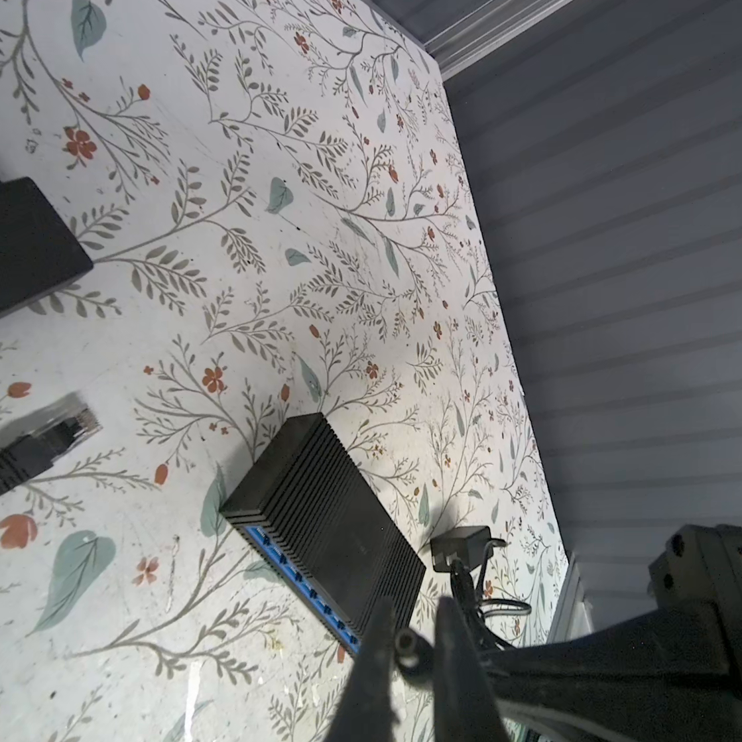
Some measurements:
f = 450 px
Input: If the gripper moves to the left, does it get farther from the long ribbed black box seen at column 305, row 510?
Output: no
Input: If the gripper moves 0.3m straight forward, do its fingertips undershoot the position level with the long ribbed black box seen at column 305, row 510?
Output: no
